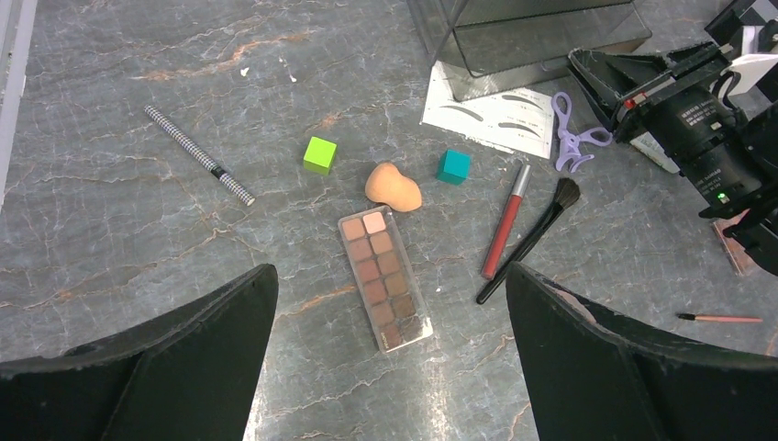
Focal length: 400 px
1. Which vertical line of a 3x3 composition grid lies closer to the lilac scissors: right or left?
Right.
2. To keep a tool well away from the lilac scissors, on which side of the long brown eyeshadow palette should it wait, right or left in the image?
Left.
